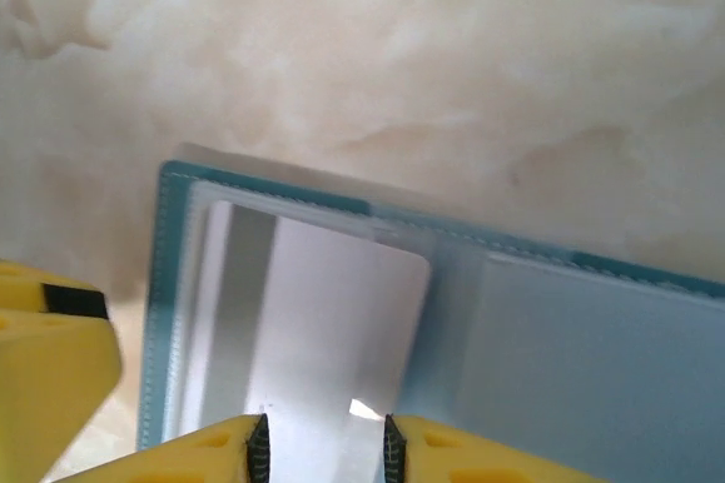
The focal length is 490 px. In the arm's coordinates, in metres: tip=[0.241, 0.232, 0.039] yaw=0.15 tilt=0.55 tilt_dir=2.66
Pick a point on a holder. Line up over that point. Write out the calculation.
Holder: pixel (180, 310)
Spot straight below the gripper: (368, 396)
Error right in the picture ≈ -0.054 m
Error up in the picture ≈ 0.014 m
Picture right, in the arm's axes = (cos(yaw), sin(yaw)) = (cos(0.15), sin(0.15)) = (0.989, 0.149)
Picture up, in the arm's axes = (-sin(yaw), cos(yaw)) = (-0.149, 0.989)
Move = error right × picture right + error up × picture up = -0.054 × (0.989, 0.149) + 0.014 × (-0.149, 0.989) = (-0.055, 0.006) m
Goal = tip + move = (0.241, 0.232) + (-0.055, 0.006) = (0.186, 0.238) m
Distance to move = √((-0.055)² + 0.006²) = 0.055 m
Lined up before the move (within 0.02 m)? 0.055 ≥ 0.02, so no
